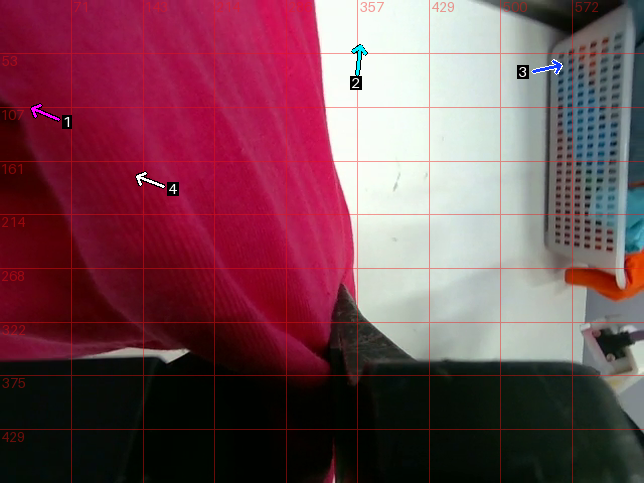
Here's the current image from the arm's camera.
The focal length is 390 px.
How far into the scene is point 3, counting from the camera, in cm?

49.4

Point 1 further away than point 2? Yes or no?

no

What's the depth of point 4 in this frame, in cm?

7.0

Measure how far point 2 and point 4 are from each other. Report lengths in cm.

32.0

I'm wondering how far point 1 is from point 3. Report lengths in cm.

58.8

